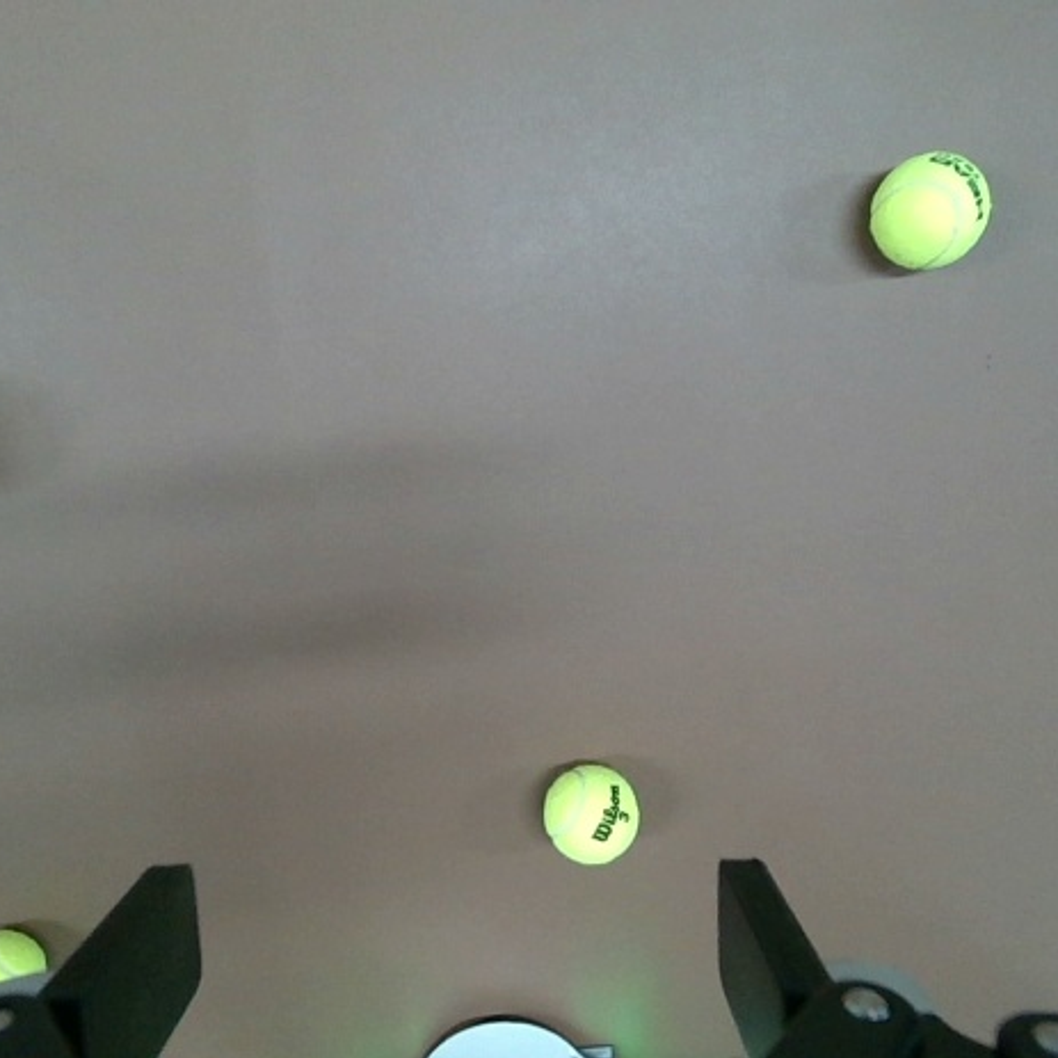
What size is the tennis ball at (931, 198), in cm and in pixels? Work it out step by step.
Real size ≈ 6.4 cm
Edge pixels: (931, 154), (931, 268)
Apparent size = 268 - 154 = 114 px
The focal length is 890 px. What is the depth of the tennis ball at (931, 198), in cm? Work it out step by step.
Distance from the camera = focal length × real size / apparent size = 890 × 6.4 / 114 = 50.0 cm
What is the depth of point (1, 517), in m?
0.596
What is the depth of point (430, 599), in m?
0.619
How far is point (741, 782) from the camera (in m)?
0.663
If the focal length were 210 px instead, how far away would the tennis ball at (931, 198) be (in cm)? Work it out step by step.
Distance from the camera = focal length × real size / apparent size = 210 × 6.4 / 114 = 11.8 cm
